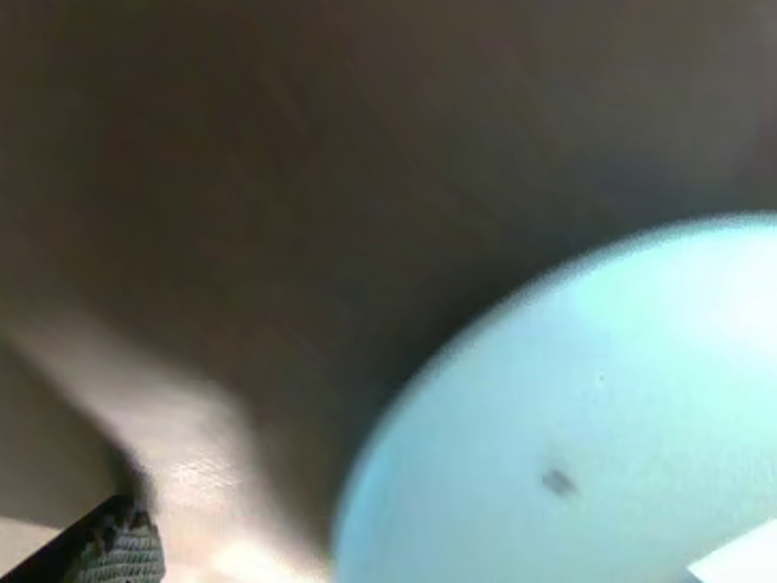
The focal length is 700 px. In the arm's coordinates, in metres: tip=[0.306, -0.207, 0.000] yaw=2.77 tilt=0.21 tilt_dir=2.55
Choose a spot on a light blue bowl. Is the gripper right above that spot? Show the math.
Light blue bowl: at (679, 415)
Going straight down, the gripper lands at: (328, 501)
Gap right in the picture: about 0.052 m
Gap up in the picture: about 0.010 m
Picture right, in the arm's axes = (cos(yaw), sin(yaw)) = (cos(2.77), sin(2.77)) = (-0.932, 0.363)
Picture up, in the arm's axes = (-sin(yaw), cos(yaw)) = (-0.363, -0.932)
Move = gap right * picture right + gap up * picture up = 0.052 * (-0.932, 0.363) + 0.010 * (-0.363, -0.932) = (-0.052, 0.010) m
Target = tip + move = (0.306, -0.207) + (-0.052, 0.010) = (0.254, -0.197) m
Length of the move = sqrt((-0.052)^2 + 0.010^2) = 0.053 m
Lined up (within 0.02 m)? 0.053 >= 0.02, so no
